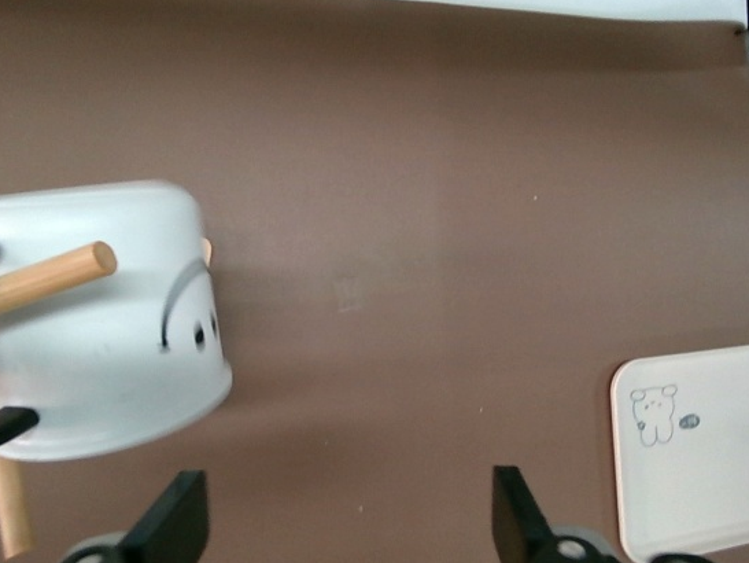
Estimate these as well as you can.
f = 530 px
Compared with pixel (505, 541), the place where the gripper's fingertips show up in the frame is higher.
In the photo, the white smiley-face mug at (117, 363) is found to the left of the gripper.
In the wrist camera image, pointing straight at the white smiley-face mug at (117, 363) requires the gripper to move up.
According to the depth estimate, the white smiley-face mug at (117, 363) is 18cm from the camera.
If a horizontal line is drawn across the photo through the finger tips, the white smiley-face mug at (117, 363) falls above it.
